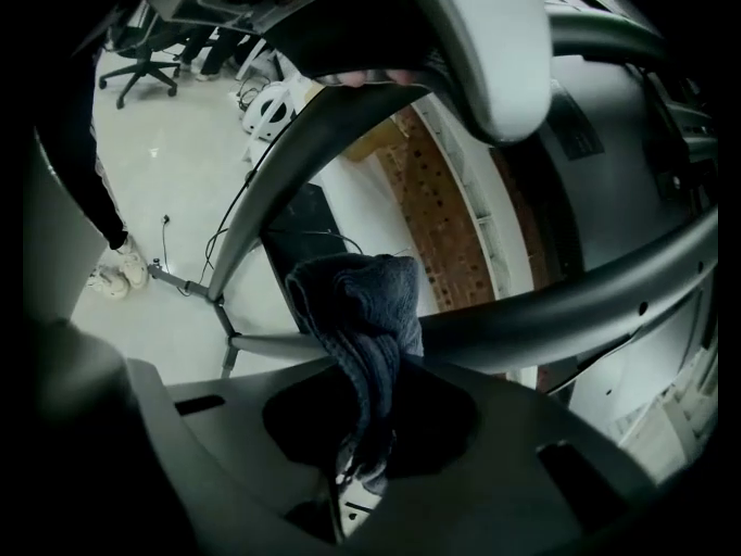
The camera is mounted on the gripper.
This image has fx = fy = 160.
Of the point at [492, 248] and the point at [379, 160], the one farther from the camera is the point at [379, 160].
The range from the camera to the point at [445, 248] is 97.3 cm.
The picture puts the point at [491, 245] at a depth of 76.6 cm.
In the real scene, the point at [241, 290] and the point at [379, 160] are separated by 114.2 cm, point to point.
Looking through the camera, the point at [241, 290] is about 67.2 cm away.
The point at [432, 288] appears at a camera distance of 107.6 cm.
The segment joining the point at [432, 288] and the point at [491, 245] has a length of 46.3 cm.
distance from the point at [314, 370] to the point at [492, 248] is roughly 98.2 cm
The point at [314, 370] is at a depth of 7.1 cm.
